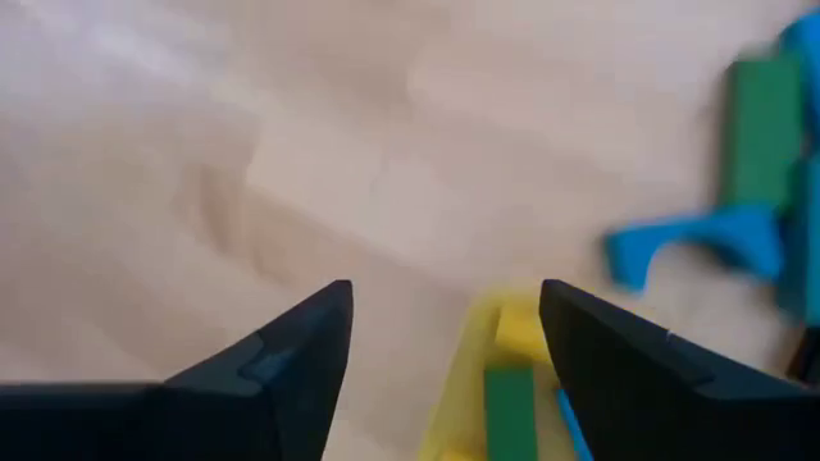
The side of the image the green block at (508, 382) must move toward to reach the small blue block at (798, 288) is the right.
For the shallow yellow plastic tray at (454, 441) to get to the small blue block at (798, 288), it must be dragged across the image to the right.
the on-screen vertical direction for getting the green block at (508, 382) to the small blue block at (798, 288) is up
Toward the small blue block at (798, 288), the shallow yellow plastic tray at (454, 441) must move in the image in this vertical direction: up.
